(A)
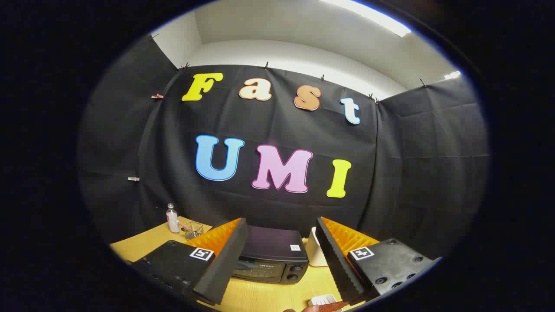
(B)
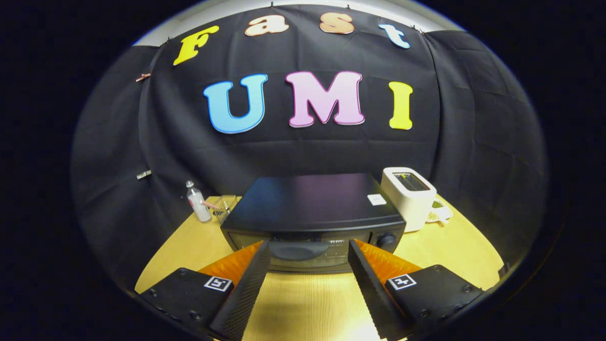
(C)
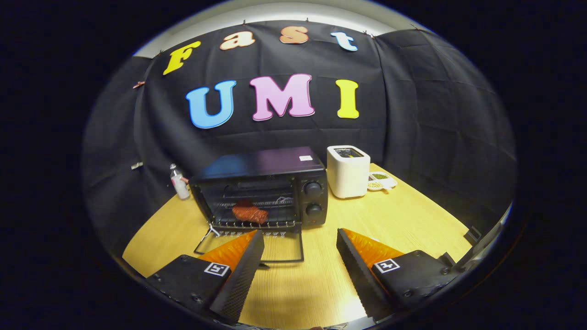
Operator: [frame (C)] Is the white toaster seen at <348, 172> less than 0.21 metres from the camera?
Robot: no
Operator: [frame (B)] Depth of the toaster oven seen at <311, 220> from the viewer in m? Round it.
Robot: Approximately 0.25 metres.
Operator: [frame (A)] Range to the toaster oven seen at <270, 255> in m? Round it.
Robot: 0.29 metres or so.
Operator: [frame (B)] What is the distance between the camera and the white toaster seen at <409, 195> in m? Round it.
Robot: About 0.36 metres from the camera.
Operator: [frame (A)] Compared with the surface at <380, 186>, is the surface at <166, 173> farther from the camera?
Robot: no
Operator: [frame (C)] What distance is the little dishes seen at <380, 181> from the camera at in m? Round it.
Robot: The camera is 0.54 metres from the little dishes seen at <380, 181>.
